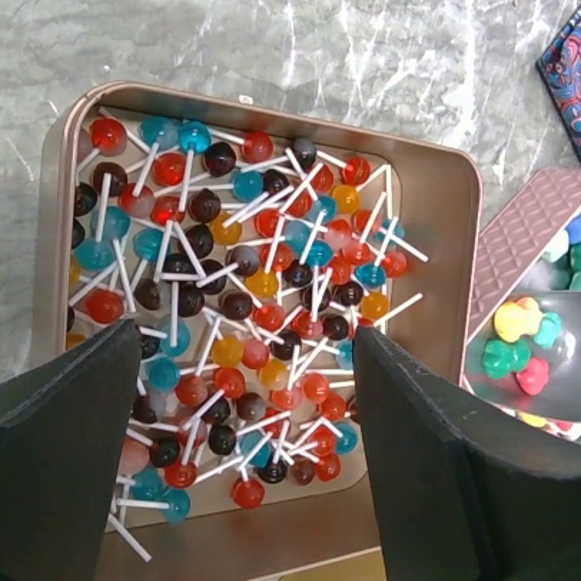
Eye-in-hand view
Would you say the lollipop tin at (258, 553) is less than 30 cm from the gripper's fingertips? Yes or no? yes
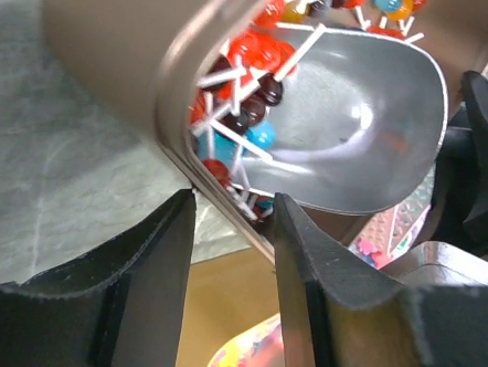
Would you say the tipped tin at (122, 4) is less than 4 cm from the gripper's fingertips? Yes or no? no
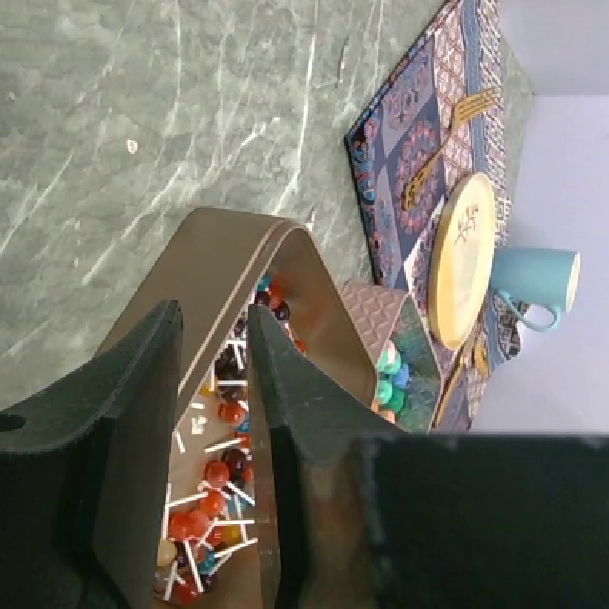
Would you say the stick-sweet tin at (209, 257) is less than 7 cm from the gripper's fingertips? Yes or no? no
